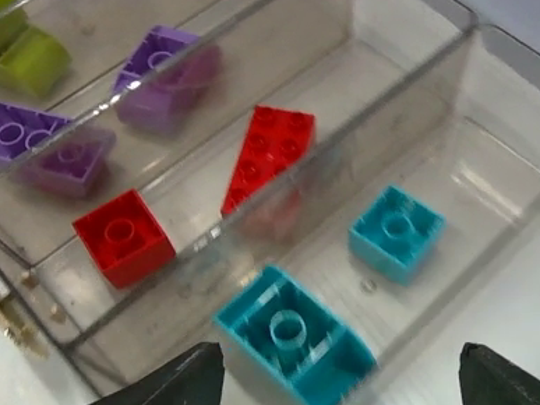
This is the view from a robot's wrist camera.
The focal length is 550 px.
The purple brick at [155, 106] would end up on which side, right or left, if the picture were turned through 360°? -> left
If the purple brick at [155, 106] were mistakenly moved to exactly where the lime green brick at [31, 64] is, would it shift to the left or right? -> left
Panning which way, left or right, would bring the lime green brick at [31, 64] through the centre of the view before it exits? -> left
